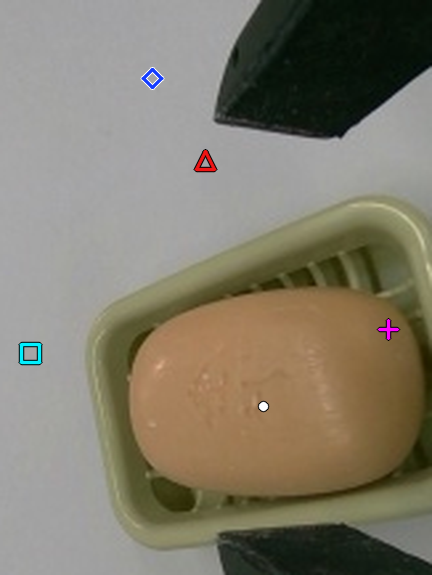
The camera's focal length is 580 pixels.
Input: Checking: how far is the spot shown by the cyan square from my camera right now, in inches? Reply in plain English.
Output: The depth is 10.2 inches.
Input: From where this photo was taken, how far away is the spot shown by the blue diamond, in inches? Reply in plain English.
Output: Roughly 9.6 inches.
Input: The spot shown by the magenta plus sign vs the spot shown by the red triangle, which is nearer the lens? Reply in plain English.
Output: That would be the spot shown by the magenta plus sign.
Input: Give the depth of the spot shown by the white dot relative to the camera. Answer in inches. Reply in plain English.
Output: The spot shown by the white dot sits about 5.8 inches away.
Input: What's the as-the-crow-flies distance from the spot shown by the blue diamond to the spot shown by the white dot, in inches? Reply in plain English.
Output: I get 6.0 inches.
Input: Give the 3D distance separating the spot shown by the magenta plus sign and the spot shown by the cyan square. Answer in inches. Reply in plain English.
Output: Looks like 6.8 inches.
